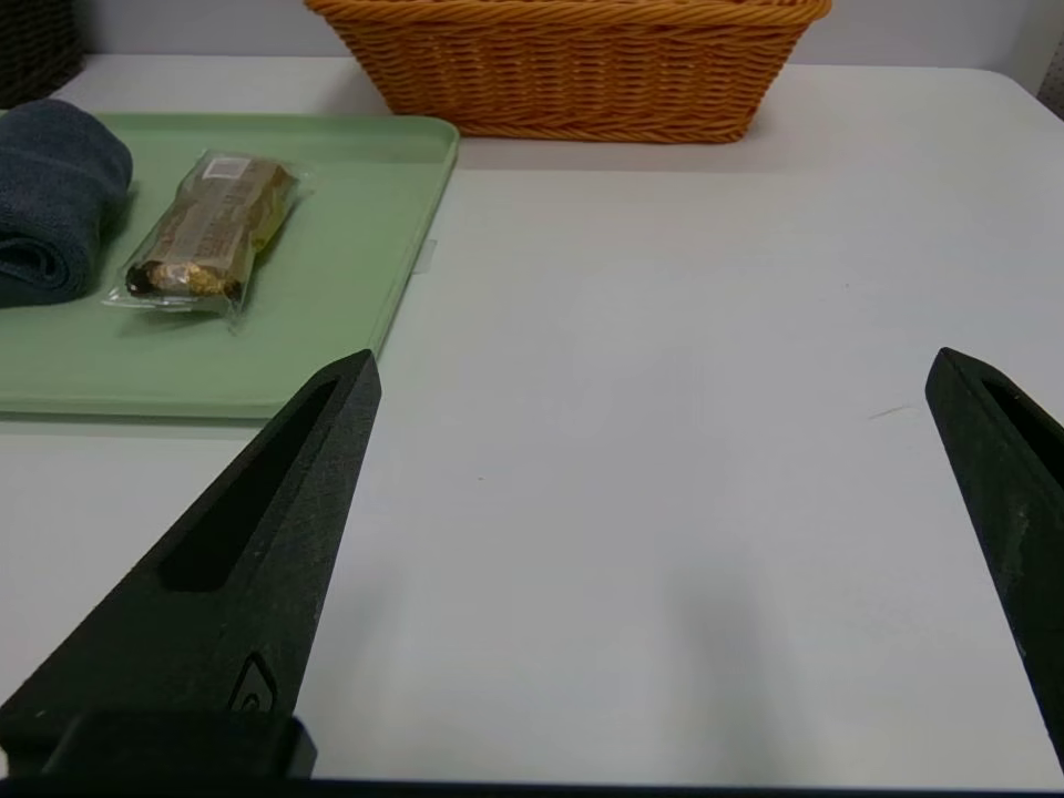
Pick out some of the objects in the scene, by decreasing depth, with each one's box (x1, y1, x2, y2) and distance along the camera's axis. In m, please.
- orange wicker basket: [306, 0, 831, 143]; 0.407 m
- packaged snack: [106, 152, 300, 317]; 0.294 m

